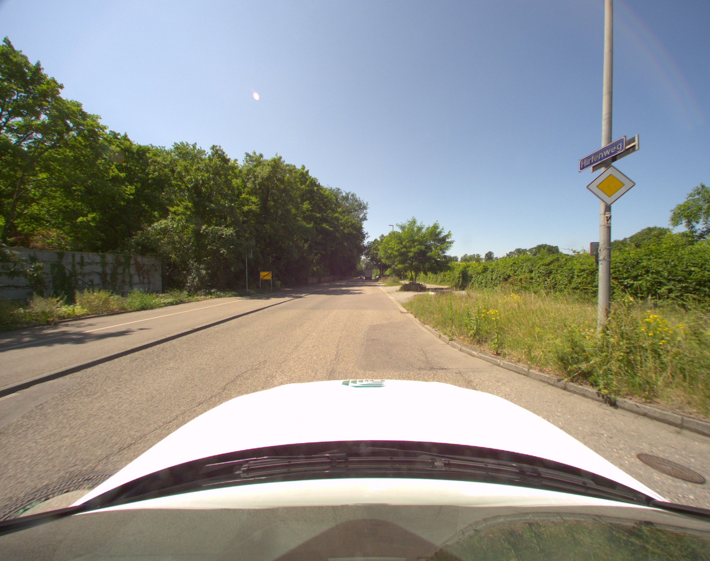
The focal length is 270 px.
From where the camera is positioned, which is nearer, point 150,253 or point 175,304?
point 175,304

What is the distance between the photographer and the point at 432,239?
77.7ft

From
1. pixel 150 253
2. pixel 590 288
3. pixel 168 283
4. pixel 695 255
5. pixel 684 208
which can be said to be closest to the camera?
pixel 695 255

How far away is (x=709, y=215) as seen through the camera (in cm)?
1146

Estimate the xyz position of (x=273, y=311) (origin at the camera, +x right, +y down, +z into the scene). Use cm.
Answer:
(-368, 136, 1129)

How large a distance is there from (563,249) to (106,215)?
36.1 m

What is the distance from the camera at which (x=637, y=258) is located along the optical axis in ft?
28.8

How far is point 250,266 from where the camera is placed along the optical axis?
76.8 feet

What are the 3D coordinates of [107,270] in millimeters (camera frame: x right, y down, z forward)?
(-14228, -465, 14947)

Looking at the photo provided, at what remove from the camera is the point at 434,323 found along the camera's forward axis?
7.60 metres

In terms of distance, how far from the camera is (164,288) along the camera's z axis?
18394 mm

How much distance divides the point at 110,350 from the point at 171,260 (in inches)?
687

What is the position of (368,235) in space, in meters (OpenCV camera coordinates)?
(2.16, -10.50, 65.34)

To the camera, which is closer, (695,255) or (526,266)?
(695,255)

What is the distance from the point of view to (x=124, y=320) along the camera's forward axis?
26.8 feet

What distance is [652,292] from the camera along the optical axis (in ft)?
26.6

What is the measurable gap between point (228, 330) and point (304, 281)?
33277 millimetres

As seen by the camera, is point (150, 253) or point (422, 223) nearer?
point (150, 253)

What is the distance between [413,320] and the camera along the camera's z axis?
9.11 m

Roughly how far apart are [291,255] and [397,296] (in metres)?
12.9

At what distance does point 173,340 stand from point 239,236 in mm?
14041

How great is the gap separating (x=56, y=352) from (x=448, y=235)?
78.5 feet

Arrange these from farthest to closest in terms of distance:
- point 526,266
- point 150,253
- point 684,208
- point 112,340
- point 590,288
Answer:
point 150,253 → point 526,266 → point 684,208 → point 590,288 → point 112,340
